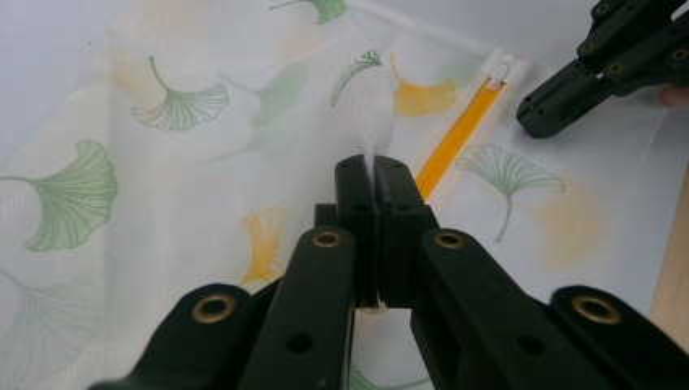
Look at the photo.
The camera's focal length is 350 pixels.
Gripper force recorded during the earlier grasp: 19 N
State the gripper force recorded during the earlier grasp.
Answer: The gripper force recorded during the earlier grasp was 19 N.
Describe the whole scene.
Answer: A black gripper is pinching a fold of thin white fabric printed with green and yellow leaves. The fabric item has a zipper and lies on a pale surface. Another black jointed tool reaches in from the upper right, with a fingertip visible at the edge of the photo.
The zipper at column 460, row 135 is how far from the camera? Answer in a sentence.
Answer: The z-distance from the camera to the zipper at column 460, row 135 is 20.4 centimeters.
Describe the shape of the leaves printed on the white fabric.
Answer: The printed leaves are fan-shaped, each narrowing to a thin stem.
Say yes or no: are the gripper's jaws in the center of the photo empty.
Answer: No, they are pinching a fold of the white fabric.
